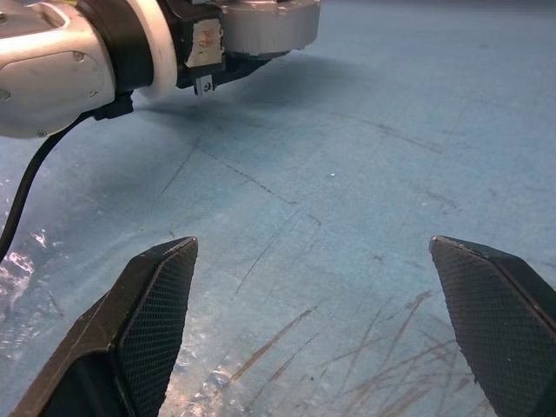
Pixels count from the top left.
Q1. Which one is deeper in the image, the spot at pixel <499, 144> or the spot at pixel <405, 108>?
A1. The spot at pixel <405, 108> lies farther out.

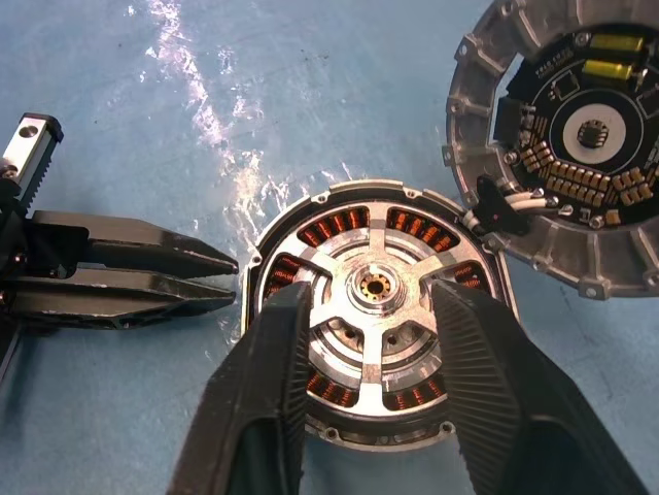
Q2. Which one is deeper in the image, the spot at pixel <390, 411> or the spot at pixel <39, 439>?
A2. The spot at pixel <39, 439> lies farther out.

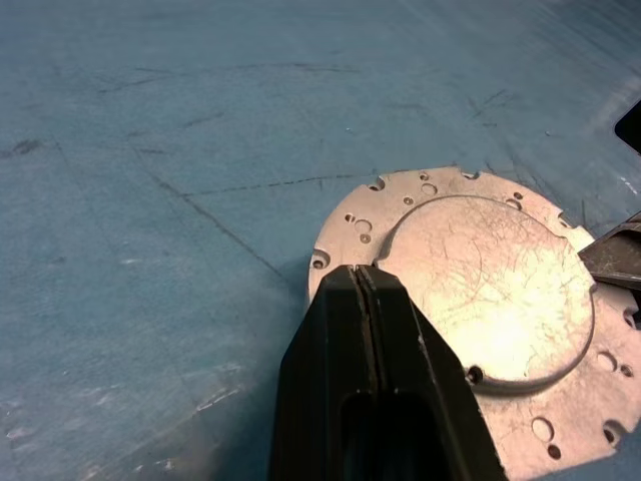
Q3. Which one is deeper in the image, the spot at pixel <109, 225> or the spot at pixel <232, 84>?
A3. The spot at pixel <232, 84> lies farther out.

